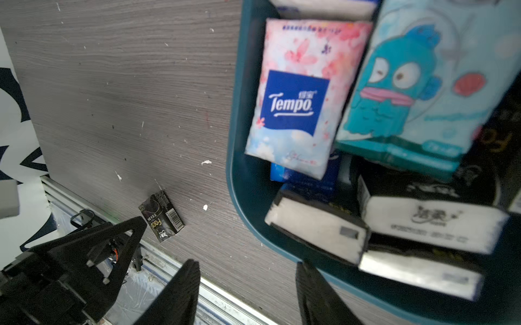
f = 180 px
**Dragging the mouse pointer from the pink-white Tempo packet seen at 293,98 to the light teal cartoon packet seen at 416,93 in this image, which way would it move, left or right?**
right

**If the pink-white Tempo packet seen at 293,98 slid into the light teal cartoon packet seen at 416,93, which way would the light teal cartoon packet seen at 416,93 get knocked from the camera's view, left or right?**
right

